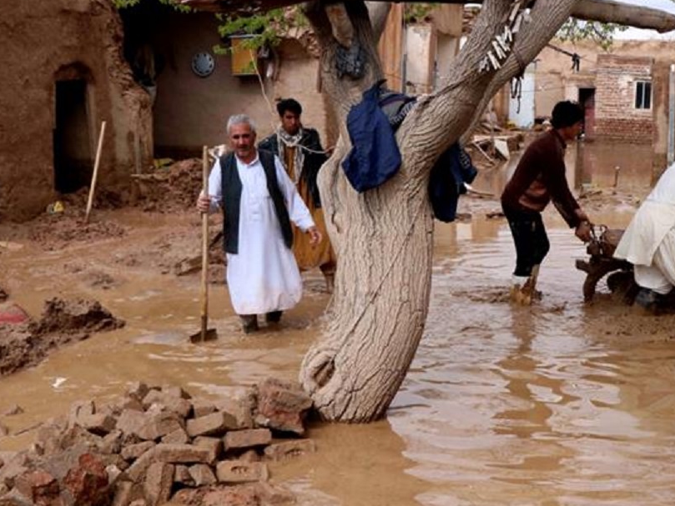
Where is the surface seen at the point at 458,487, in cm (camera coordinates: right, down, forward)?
(56, 108, 448)

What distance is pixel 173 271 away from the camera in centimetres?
957

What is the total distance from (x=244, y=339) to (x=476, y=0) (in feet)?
9.78

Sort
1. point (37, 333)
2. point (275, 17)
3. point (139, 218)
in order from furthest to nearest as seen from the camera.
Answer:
point (139, 218)
point (275, 17)
point (37, 333)

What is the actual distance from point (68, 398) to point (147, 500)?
1839mm

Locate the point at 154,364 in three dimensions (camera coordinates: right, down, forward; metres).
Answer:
(-1.21, 0.74, 6.55)

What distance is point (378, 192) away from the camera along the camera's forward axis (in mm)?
5325

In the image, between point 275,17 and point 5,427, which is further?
point 275,17

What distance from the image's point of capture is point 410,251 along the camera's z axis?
209 inches

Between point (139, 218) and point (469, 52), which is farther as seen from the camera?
point (139, 218)

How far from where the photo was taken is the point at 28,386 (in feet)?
20.2

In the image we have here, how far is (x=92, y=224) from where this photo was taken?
39.3 ft

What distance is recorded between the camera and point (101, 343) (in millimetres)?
7111

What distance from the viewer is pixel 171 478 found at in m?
4.44

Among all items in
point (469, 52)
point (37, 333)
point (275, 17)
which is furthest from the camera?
point (275, 17)

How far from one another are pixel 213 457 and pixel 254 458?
254 mm

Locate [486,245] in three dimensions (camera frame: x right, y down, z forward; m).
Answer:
(1.77, -0.09, 11.47)

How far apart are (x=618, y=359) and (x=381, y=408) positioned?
2.06 m

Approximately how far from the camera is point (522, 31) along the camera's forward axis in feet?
16.6

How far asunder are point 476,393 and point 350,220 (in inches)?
53.2

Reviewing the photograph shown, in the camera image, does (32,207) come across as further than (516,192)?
Yes

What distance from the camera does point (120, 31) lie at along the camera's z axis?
13491mm

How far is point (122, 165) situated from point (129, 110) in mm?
776
